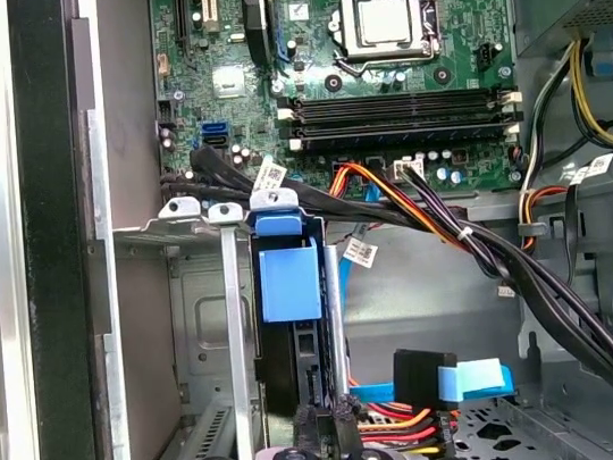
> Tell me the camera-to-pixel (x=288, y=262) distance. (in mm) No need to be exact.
161
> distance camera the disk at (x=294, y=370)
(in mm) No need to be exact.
164
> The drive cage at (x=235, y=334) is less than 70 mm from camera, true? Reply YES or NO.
NO.
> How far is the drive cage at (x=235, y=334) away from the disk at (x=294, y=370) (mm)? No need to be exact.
26
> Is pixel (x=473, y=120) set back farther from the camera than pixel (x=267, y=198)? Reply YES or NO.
YES.
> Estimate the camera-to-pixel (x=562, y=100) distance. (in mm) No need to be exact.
320
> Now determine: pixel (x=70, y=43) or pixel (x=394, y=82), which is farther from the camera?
pixel (x=394, y=82)
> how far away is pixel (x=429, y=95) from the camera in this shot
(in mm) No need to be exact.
305
